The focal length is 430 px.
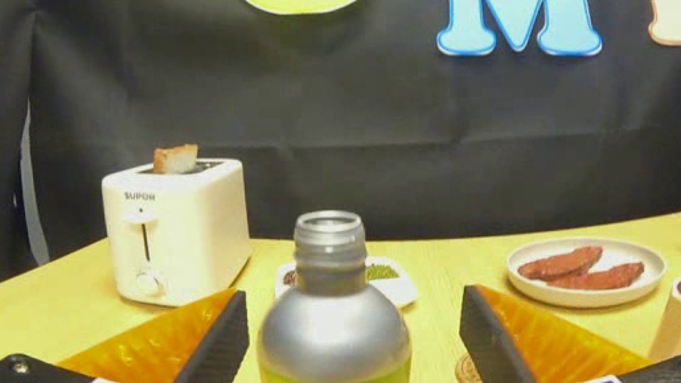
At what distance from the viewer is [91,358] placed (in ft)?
0.329

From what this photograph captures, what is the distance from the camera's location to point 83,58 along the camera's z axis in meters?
0.736

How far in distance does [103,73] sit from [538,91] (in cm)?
82.7

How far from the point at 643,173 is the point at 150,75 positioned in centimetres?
97.3

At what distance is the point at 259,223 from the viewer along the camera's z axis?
0.768 m

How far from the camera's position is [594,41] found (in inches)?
25.92

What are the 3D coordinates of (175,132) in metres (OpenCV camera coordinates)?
(-0.305, -0.116, 0.753)

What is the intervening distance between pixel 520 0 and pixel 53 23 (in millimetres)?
960

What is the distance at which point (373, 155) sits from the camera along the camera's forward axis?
72.8 cm

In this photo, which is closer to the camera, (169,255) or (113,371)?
(113,371)

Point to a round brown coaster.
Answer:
[471, 377]

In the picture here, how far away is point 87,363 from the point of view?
97mm

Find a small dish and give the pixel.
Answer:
[384, 276]

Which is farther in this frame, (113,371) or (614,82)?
(614,82)

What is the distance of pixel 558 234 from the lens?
683 mm

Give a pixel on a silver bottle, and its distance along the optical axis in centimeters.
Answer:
(333, 366), 14.7 centimeters

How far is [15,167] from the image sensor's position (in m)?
0.738

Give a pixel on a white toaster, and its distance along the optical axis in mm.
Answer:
(175, 229), 399 mm

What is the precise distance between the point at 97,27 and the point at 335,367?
2.877 ft

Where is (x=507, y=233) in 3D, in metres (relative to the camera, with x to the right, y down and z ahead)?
(0.294, 0.093, 0.733)

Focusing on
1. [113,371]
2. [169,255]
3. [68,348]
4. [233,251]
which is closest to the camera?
[113,371]
